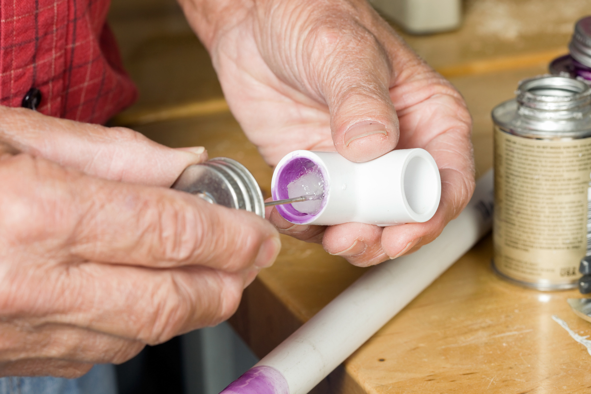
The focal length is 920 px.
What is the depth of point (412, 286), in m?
0.325
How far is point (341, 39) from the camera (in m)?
0.328
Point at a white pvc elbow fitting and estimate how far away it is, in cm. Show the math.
Location: (364, 188)
Opposite edges: (270, 186), (439, 189)
Size in the image = √((439 - 270)² + (189 - 186)²) = 169 px
Actual size ≈ 5.4 cm
Depth = focal length · actual size / size in the image = 920 · 5.4 / 169 = 29.4 cm
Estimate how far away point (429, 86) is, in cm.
34.9
